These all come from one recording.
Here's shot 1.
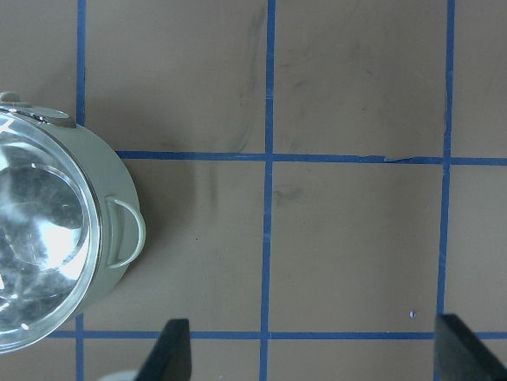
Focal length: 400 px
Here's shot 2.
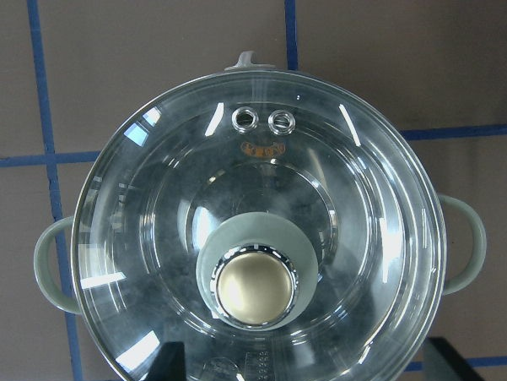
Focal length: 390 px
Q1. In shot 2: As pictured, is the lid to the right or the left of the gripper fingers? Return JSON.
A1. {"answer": "left"}

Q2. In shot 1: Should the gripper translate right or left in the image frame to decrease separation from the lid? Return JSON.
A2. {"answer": "left"}

